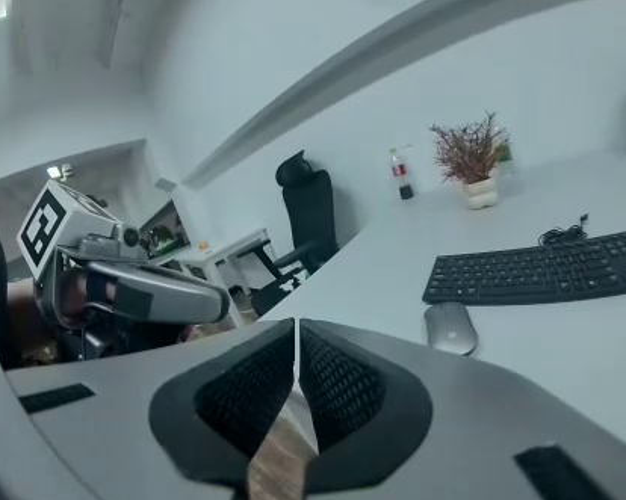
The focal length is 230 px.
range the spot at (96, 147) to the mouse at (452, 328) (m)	2.9
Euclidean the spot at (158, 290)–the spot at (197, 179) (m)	2.5
